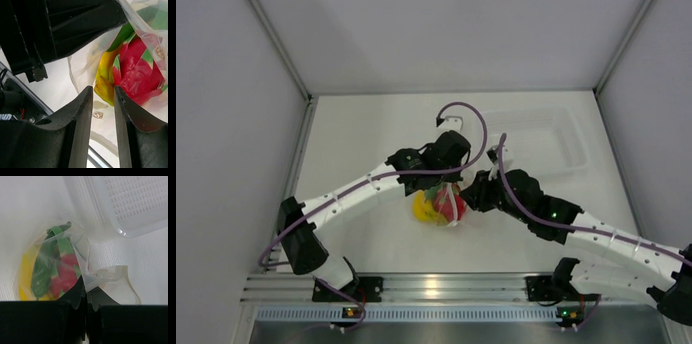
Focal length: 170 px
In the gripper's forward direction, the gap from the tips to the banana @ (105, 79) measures 86 millimetres.
